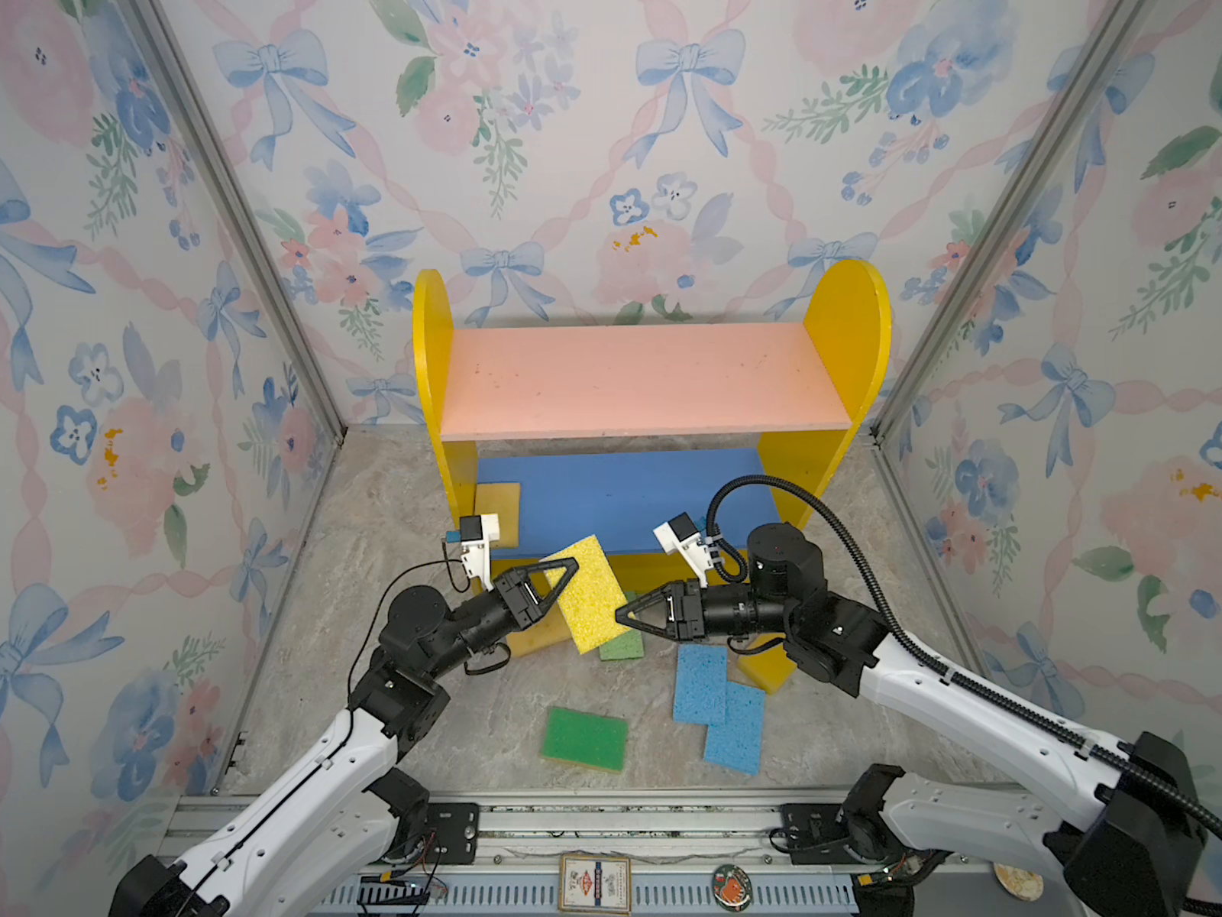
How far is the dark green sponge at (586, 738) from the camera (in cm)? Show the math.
Endpoints: (545, 729), (626, 747)
True size ≈ 11.9 cm
Size in pixels = √((626 - 545)² + (747 - 729)²) = 83 px
Focal length ≈ 570 px
Depth = focal length × true size / size in pixels = 570 × 11.9 / 83 = 81.7 cm
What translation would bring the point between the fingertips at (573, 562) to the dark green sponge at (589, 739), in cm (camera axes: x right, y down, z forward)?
2.3, 27.1, 13.0
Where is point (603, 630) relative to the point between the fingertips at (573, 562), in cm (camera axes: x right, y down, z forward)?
3.6, 7.5, -3.0
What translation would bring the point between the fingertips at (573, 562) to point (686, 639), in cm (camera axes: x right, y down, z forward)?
12.3, 7.2, -7.9
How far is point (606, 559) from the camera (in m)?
0.69
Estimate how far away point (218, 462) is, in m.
0.86
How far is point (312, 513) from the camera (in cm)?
115.1
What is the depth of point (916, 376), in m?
1.12
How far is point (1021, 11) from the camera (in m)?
0.72
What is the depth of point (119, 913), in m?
0.41
